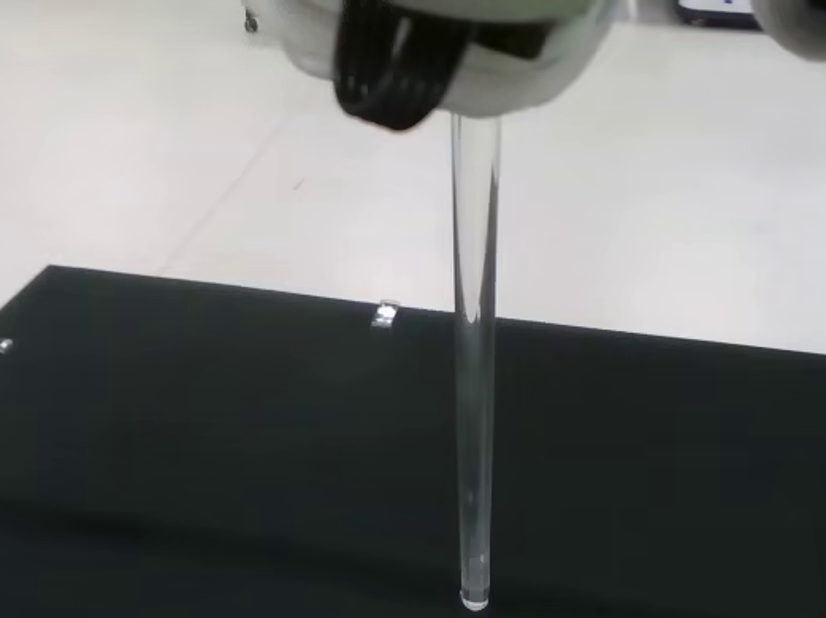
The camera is 45 cm above the table.
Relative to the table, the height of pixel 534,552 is 0 cm.
